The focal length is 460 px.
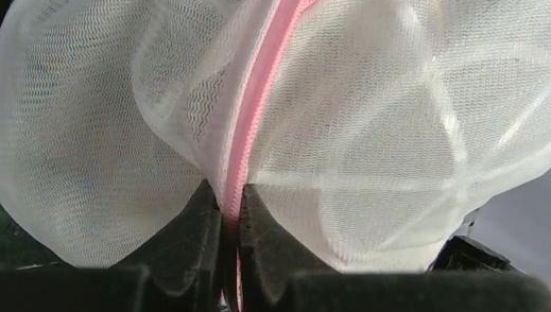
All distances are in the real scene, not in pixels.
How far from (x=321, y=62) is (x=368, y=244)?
0.068m

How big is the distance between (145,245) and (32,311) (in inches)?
2.36

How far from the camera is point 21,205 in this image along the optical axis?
0.554 feet

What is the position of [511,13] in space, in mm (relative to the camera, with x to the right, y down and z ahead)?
(63, -38, 126)

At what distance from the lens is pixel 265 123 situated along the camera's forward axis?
131 mm

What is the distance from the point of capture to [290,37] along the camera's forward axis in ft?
0.413

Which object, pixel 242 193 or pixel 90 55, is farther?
pixel 90 55

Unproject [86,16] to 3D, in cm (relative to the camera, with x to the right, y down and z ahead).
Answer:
(-6.3, -4.7, 14.7)

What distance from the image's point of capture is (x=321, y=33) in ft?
0.417

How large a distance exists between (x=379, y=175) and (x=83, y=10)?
111 millimetres

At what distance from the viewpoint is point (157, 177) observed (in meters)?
0.154

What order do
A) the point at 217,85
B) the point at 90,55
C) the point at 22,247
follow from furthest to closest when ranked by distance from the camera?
the point at 22,247 → the point at 90,55 → the point at 217,85

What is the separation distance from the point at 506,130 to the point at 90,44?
0.446 feet

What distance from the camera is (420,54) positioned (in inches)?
4.99

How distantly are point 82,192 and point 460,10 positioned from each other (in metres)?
0.136

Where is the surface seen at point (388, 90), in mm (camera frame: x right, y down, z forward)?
(31, -18, 130)

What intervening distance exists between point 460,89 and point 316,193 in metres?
0.051

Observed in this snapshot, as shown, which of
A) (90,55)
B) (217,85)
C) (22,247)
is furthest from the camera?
(22,247)

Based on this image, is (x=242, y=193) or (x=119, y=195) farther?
(x=119, y=195)

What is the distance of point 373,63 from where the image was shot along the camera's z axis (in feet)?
0.418

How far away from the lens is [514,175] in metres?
0.162

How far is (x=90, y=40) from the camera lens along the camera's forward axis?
0.149 meters

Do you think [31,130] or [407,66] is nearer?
[407,66]
